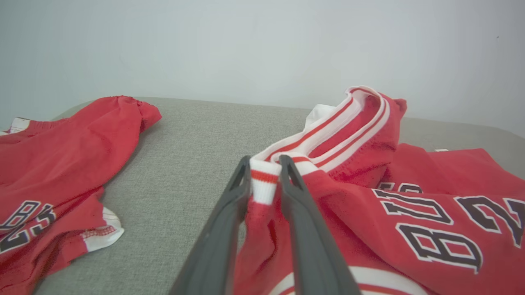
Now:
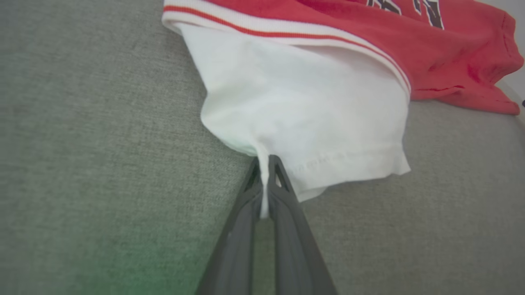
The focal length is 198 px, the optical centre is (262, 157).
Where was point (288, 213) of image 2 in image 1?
on the gripper
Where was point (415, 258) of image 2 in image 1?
out of view
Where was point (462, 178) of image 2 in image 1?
out of view
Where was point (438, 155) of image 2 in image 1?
out of view
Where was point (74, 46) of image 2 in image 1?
out of view
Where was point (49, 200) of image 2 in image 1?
out of view
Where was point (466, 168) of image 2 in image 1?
out of view
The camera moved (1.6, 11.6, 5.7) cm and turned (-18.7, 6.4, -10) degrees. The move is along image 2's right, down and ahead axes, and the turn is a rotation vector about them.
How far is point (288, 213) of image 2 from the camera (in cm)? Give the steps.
In image 1: it moves with the camera, so can't triangulate
Depth by eye ≈ 7.2 cm
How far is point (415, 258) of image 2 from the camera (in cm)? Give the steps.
In image 1: out of view, so can't triangulate
Depth by eye ≈ 11.3 cm
